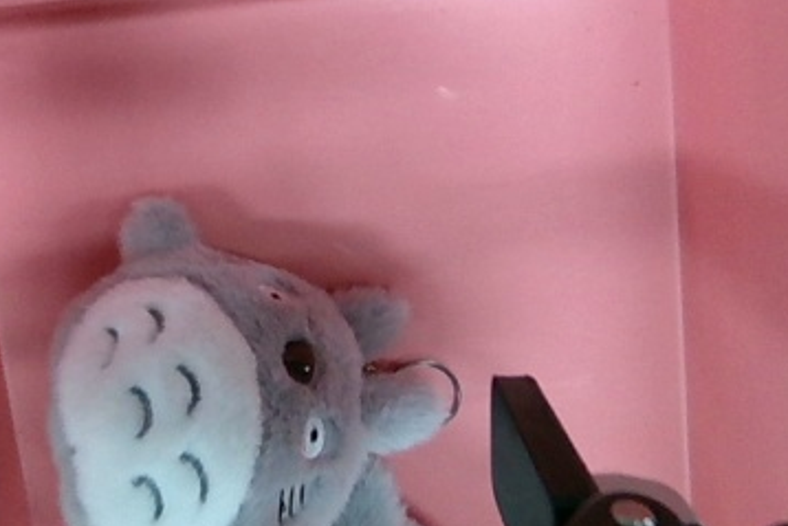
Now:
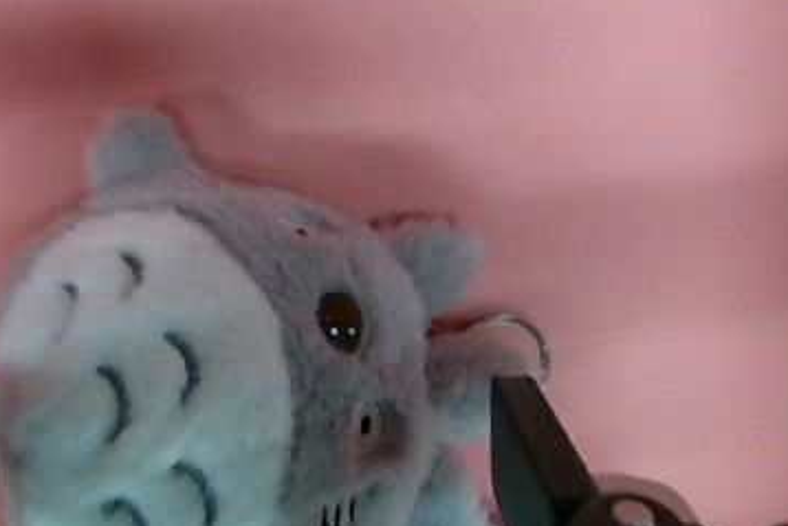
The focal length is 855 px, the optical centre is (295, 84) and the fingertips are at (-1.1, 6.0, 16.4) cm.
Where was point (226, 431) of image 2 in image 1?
[216, 434]
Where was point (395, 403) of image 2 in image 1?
[336, 422]
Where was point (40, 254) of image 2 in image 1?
[91, 305]
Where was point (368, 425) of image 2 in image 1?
[316, 436]
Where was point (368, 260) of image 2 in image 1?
[321, 318]
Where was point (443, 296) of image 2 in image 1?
[377, 345]
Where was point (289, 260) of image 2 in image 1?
[264, 317]
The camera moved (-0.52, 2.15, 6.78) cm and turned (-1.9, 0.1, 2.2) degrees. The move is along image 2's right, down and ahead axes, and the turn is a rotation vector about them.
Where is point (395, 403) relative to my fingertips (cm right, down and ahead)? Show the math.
Match in image 1: (336, 422)
Lens distortion: small
With the camera's turn undone = (336, 422) rotated by (1.9, -0.1, -2.2) degrees = (346, 388)
Shift in x = 346 - 395 = -49 px
Pixels from centre = 346 - 295 = 51 px
Depth = (focal length × move right - pixels from centre × move ahead) / shift = (855 × (-0.52) - 51 × 6.78) / (-49) = (-444.6 - 345.78) / (-49) = -790.38 / (-49) = 16.1 cm
Right of the camera = (x - centre x) × depth / focal length = (395 - 295) × 16.1 / 855 = 1.9 cm
Down from the camera = (y - centre y) × depth / focal length = (403 - 84) × 16.1 / 855 = 6.0 cm
From the fingertips = (right, down, depth) - fingertips = (1.9, 6.0, 16.1) - (-1.1, 6.0, 16.4) = (3.0, 0.0, -0.3) cm
Between the fingers? maybe
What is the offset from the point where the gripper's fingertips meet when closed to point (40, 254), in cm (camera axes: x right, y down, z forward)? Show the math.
Match in image 1: (91, 305)
Lens distortion: small
With the camera's turn undone = (91, 305) rotated by (1.9, -0.1, -2.2) degrees = (99, 283)
Shift in x = 99 - 40 = 59 px
Pixels from centre = 99 - 295 = -196 px
Depth = (focal length × move right - pixels from centre × move ahead) / shift = (855 × (-0.52) - (-196) × 6.78) / 59 = (-444.6 - (-1328.88)) / 59 = 884.28 / 59 = 15.0 cm
Right of the camera = (x - centre x) × depth / focal length = (40 - 295) × 15.0 / 855 = -4.5 cm
Down from the camera = (y - centre y) × depth / focal length = (254 - 84) × 15.0 / 855 = 3.0 cm
From the fingertips = (right, down, depth) - fingertips = (-4.5, 3.0, 15.0) - (-1.1, 6.0, 16.4) = (-3.4, -3.0, -1.4) cm
Between the fingers? no
